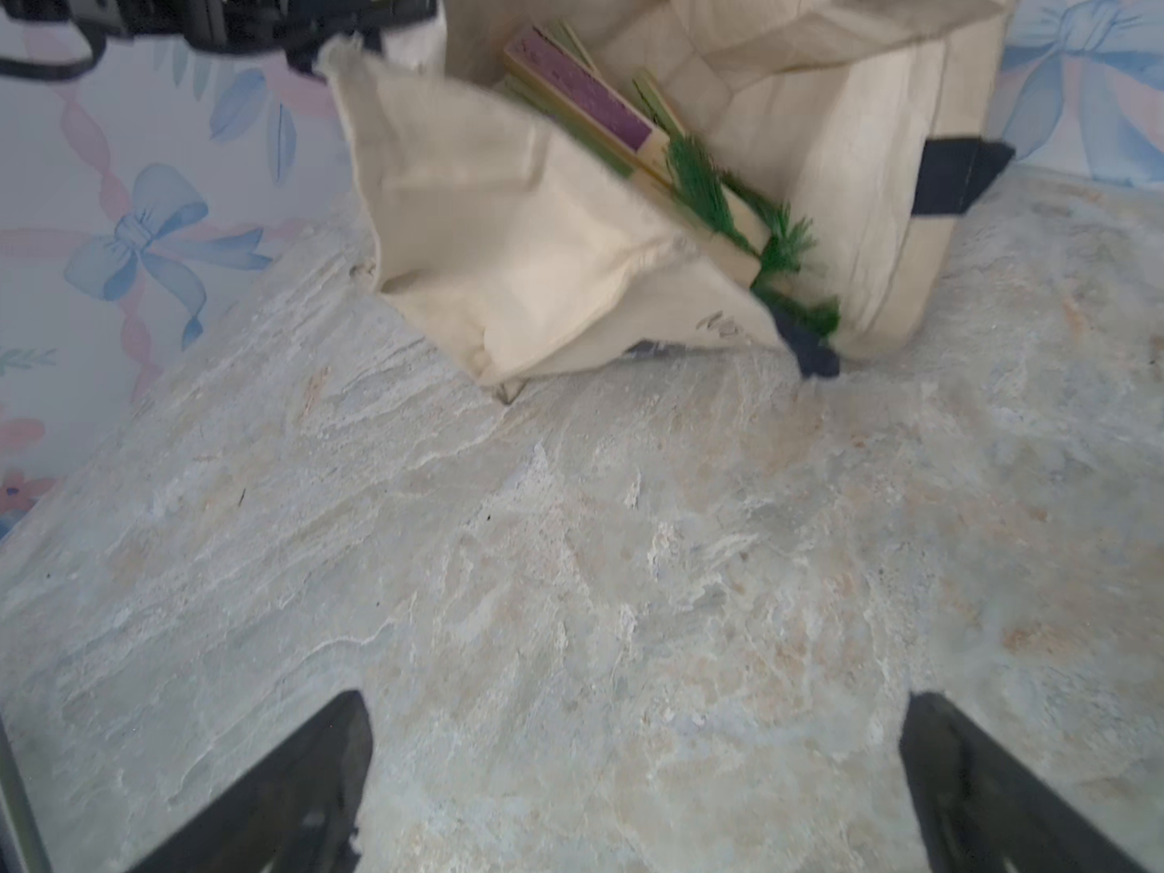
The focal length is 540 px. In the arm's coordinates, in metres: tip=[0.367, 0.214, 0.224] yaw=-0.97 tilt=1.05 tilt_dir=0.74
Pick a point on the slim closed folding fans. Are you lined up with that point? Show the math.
Slim closed folding fans: at (580, 97)
Going straight down, the gripper lands at: (762, 764)
Offset right in the image ≈ -0.057 m
Offset up in the image ≈ 0.289 m
Image right, in the arm's axes = (cos(yaw), sin(yaw)) = (cos(-0.97), sin(-0.97)) = (0.565, -0.825)
Image up, in the arm's axes = (-sin(yaw), cos(yaw)) = (0.825, 0.565)
Move = offset right × image right + offset up × image up = -0.057 × (0.565, -0.825) + 0.289 × (0.825, 0.565) = (0.206, 0.210) m
Target = tip + move = (0.367, 0.214) + (0.206, 0.210) = (0.573, 0.424) m
Distance to move = √(0.206² + 0.210²) = 0.294 m
Lined up (within 0.02 m)? 0.294 ≥ 0.02, so no
